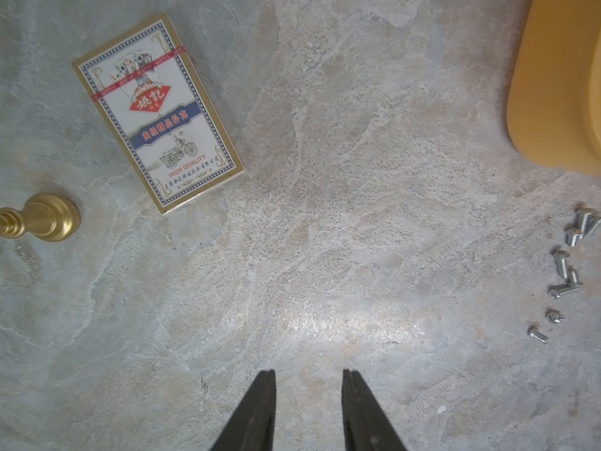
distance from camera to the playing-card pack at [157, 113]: 15.0cm.
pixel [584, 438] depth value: 22.6cm.
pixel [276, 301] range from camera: 19.0cm.
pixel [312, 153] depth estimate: 17.4cm.
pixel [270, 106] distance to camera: 16.8cm.
